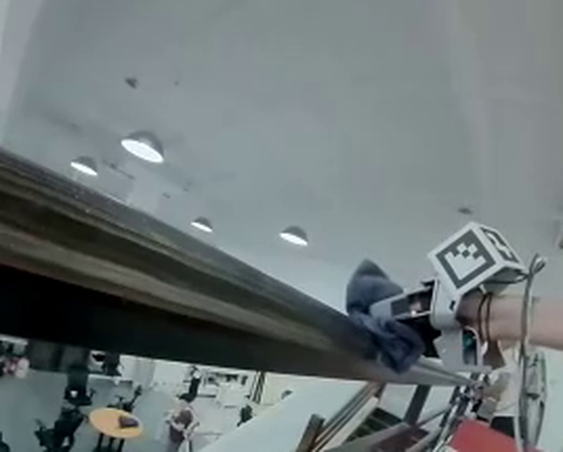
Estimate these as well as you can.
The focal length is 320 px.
Determine whether the spot at (181, 316) is located at a distance greater than 0.3 metres from the camera. (yes/no)
Answer: No
Determine whether the spot at (227, 95) is located at a distance greater than 2 metres from the camera. (yes/no)
Answer: Yes
Determine whether the spot at (127, 68) is located at a distance greater than 5.7 metres from the camera. (yes/no)
Answer: No
Determine whether the spot at (484, 171) is located at a distance greater than 8.5 metres from the camera. (yes/no)
Answer: No
